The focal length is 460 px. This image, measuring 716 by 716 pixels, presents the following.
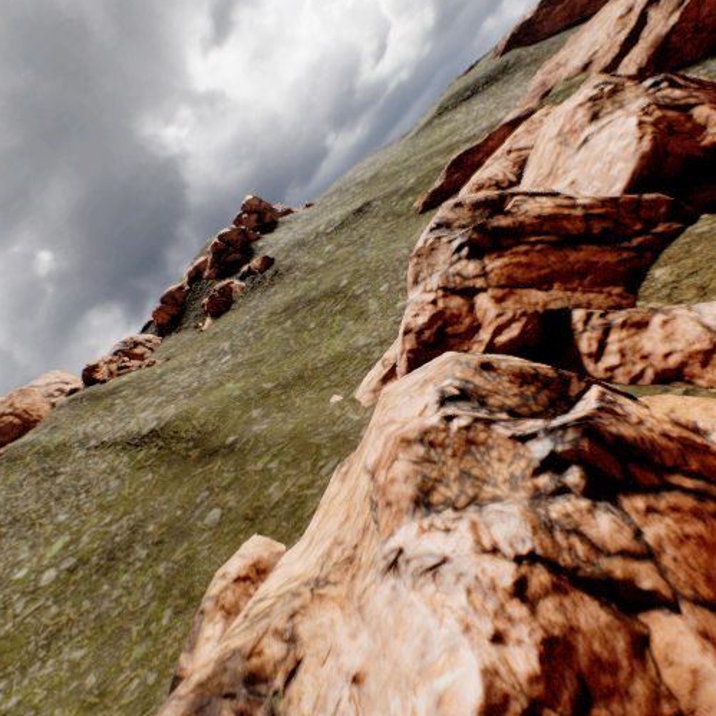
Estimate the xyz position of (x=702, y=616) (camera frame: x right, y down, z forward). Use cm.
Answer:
(675, 508, 996)

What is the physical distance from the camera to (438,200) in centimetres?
5145

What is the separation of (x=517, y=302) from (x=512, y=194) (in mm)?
9203

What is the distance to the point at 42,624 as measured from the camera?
26.2 m

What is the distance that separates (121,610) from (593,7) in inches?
3899

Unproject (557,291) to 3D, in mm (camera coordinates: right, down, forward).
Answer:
(9575, -3270, 23078)

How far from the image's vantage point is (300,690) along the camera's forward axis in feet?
45.9

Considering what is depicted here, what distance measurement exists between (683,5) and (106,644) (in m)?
60.3

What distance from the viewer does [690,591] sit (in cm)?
1030

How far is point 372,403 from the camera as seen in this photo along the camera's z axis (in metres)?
28.3

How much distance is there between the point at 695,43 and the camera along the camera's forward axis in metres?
39.3

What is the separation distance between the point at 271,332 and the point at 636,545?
40.8 meters

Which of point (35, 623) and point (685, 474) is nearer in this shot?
point (685, 474)

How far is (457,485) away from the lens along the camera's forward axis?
13162 millimetres

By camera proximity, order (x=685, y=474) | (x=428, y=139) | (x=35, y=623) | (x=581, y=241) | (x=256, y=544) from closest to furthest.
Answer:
(x=685, y=474) → (x=256, y=544) → (x=581, y=241) → (x=35, y=623) → (x=428, y=139)

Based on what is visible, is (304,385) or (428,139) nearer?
(304,385)

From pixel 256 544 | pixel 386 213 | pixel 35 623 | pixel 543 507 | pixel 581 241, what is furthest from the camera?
pixel 386 213

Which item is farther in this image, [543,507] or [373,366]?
[373,366]

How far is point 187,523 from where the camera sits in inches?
1095

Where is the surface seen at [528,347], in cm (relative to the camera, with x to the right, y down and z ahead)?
(778, -53, 2195)

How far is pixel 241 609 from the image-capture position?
1913 centimetres

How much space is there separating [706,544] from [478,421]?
5.68m

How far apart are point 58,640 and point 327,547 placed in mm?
19076
